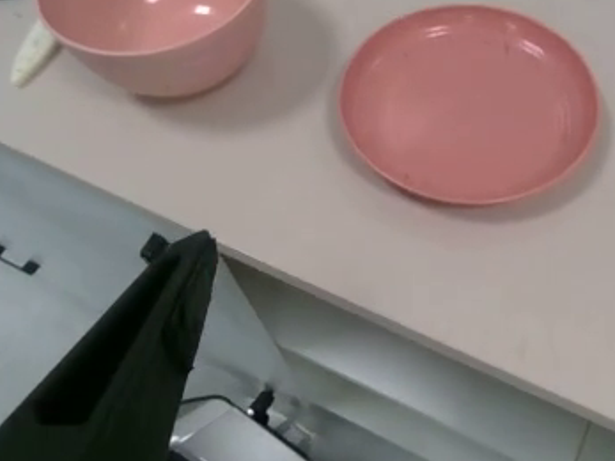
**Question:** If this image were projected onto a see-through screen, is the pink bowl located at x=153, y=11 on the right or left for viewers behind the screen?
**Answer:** right

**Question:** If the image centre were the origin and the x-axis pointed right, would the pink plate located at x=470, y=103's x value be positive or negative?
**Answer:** positive

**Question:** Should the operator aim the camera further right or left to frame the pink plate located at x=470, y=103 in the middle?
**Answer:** right

